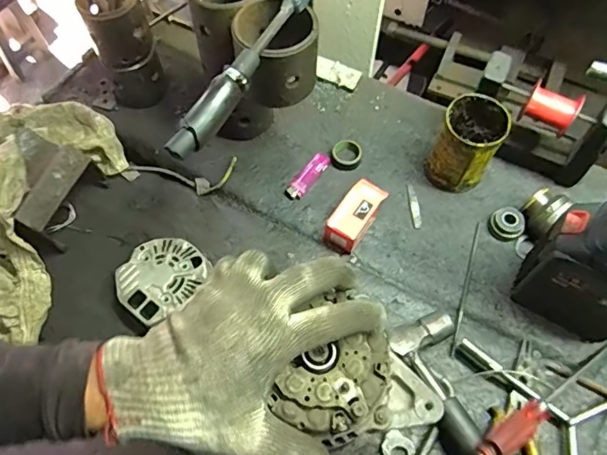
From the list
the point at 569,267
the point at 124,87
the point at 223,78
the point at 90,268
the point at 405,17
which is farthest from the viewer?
the point at 405,17

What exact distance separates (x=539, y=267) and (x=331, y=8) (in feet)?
1.913

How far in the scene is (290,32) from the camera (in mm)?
486

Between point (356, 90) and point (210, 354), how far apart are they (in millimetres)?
543

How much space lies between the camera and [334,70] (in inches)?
29.33

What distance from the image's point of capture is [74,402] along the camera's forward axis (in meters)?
0.300

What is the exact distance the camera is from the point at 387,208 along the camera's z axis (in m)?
0.659

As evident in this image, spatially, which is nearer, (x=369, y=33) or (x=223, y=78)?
(x=223, y=78)

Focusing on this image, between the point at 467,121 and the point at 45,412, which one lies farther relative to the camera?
the point at 467,121

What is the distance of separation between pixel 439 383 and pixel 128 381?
0.360 metres

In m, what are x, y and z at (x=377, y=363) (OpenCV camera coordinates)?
(0.051, 0.094, 0.342)

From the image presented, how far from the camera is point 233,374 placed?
0.299 metres

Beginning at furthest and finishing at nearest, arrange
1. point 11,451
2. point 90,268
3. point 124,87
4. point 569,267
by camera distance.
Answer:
point 11,451
point 124,87
point 90,268
point 569,267

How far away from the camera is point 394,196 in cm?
66.7

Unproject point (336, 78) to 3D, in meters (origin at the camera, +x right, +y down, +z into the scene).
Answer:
(0.050, -0.230, 0.743)

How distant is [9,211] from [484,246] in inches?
23.01

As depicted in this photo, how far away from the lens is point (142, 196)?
68.4 cm

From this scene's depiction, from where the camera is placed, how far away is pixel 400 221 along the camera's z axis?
0.649 meters

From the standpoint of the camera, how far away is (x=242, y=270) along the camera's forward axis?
34.0 cm

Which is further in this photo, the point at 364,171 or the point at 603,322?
the point at 364,171

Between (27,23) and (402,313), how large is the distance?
252.3cm

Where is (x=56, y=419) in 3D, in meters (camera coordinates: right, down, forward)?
(-0.151, 0.117, 0.295)

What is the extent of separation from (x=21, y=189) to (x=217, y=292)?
0.393 meters
